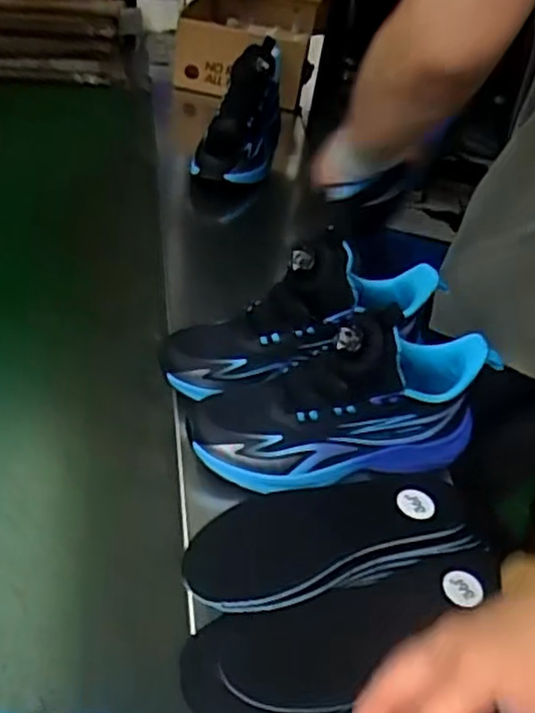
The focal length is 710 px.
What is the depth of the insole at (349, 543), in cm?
51.9
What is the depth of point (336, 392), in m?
0.531
